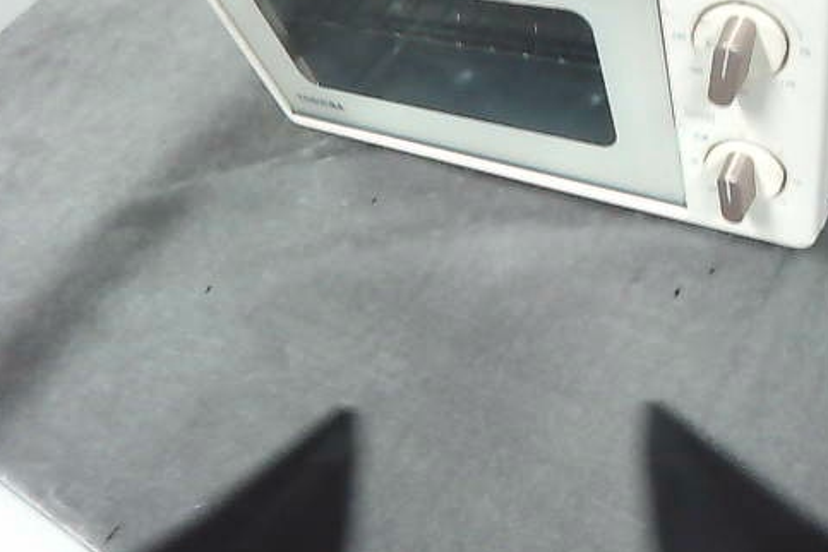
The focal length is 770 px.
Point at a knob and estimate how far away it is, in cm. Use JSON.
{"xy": [743, 40], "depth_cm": 28.3}
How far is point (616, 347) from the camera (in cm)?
40.5
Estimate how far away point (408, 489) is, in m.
0.390
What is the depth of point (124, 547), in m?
0.413
